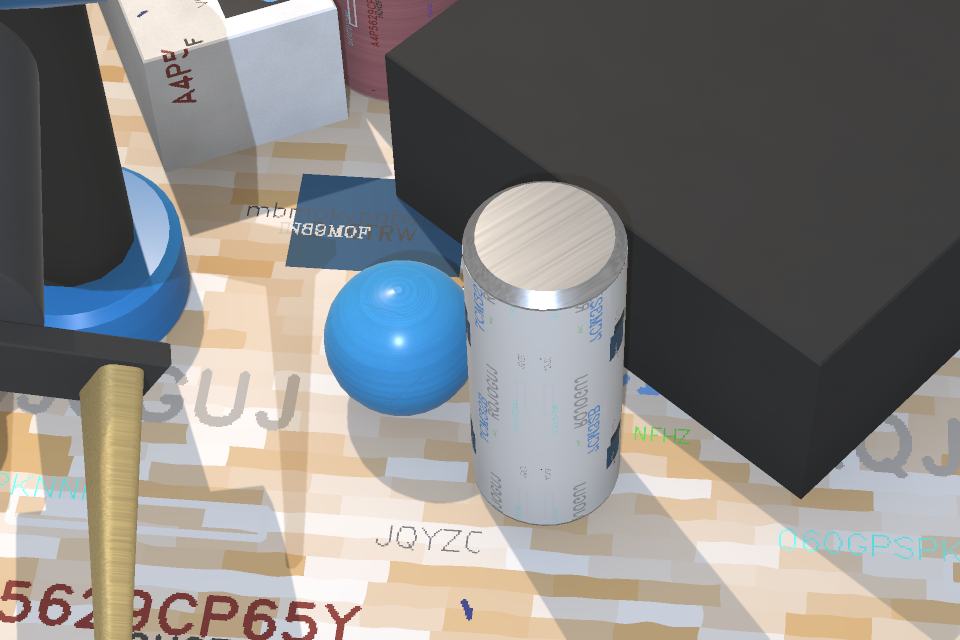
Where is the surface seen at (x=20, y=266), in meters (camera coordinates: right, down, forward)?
(-0.096, -0.011, 0.497)

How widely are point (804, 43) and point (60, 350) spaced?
43.6cm

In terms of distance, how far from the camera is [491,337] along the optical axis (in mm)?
768

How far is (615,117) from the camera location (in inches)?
33.76

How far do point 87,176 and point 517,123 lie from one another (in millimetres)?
154

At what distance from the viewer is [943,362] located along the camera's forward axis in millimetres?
886

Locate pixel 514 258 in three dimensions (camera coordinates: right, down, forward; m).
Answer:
(0.011, -0.019, 0.753)

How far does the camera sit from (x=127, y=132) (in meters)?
0.970

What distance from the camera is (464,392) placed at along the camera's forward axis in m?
0.887

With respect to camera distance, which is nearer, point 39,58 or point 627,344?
point 39,58

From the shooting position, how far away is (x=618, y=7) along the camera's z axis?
891 millimetres

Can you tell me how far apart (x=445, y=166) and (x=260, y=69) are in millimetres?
89

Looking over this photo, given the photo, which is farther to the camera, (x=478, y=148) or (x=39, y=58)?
(x=478, y=148)

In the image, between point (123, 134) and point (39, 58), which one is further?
point (123, 134)

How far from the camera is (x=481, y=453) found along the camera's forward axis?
0.832 m

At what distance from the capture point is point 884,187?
83.4 cm

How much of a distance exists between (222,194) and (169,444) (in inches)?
4.76
